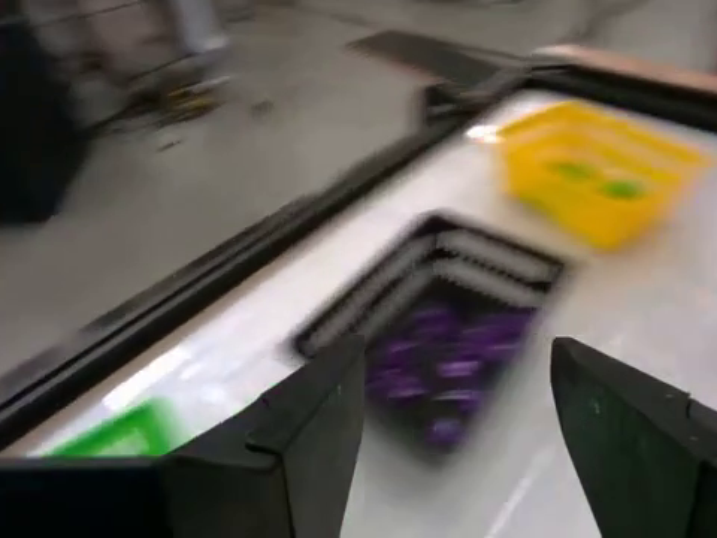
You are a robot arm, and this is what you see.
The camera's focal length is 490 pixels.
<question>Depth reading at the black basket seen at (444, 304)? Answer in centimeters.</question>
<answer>around 35.0 cm</answer>
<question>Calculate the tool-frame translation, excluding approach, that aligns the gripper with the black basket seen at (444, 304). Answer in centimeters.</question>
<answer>right by 0.9 cm, down by 8.5 cm</answer>
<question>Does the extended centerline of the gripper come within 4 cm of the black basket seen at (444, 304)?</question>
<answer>no</answer>
